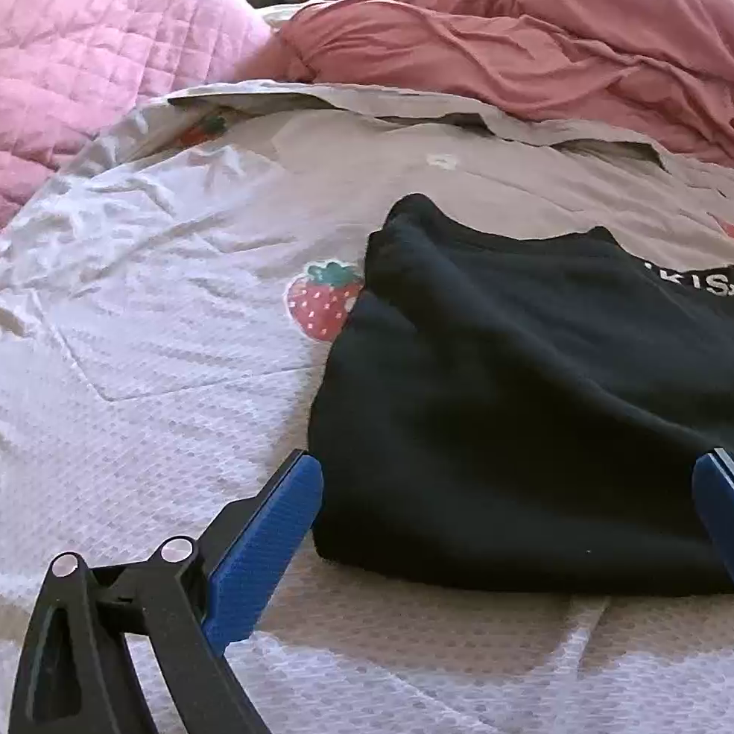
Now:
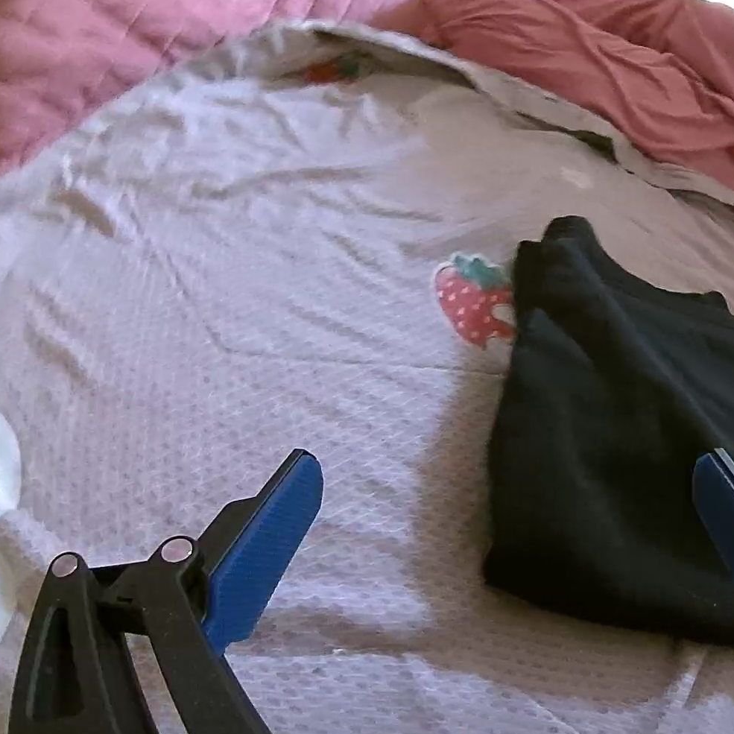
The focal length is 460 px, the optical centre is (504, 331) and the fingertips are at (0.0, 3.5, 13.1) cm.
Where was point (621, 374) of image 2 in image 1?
[444, 330]
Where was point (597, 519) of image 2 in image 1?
[424, 480]
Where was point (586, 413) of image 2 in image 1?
[400, 376]
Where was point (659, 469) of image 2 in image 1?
[500, 417]
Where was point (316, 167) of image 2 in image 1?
[182, 224]
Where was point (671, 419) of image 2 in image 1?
[503, 361]
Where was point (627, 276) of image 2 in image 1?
[481, 236]
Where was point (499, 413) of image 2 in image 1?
[317, 396]
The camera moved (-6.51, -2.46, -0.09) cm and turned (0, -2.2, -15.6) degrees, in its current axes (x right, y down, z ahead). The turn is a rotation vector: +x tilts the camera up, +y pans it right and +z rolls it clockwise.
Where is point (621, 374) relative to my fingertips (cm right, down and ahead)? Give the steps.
Same point in image 1: (444, 330)
Lens distortion: small
Without the rotation = (444, 330) rotated by (0, 2.2, 15.6) degrees = (464, 316)
Shift in x = 464 - 621 = -157 px
Pixels from centre = 464 - 504 = -40 px
Depth = (focal length * move right - pixels from centre * move ahead) / shift = (460 * (-6.51) - (-40) * (-0.09)) / (-157) = (-2994.6 - 3.6) / (-157) = -2998.2 / (-157) = 19.1 cm
Right of the camera: about 5.0 cm
Down from the camera: about 1.8 cm
Offset = (right, down, depth) - fingertips = (5.0, 1.8, 19.1) - (0.0, 3.5, 13.1) = (5.0, -1.7, 6.0) cm
Would the fingertips close on that exact spot? no
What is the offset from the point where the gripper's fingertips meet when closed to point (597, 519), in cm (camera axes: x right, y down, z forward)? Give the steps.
Same point in image 1: (424, 480)
Lens distortion: large, but it mostly cancels out here
Without the rotation = (424, 480) rotated by (0, 2.2, 15.6) degrees = (405, 454)
Shift in x = 405 - 597 = -192 px
Pixels from centre = 405 - 504 = -99 px
Depth = (focal length * move right - pixels from centre * move ahead) / shift = (460 * (-6.51) - (-99) * (-0.09)) / (-192) = (-2994.6 - 8.91) / (-192) = -3003.51 / (-192) = 15.6 cm
Right of the camera: about 3.4 cm
Down from the camera: about 6.9 cm
Offset = (right, down, depth) - fingertips = (3.4, 6.9, 15.6) - (0.0, 3.5, 13.1) = (3.4, 3.4, 2.5) cm
Would the fingertips close on that exact spot? no
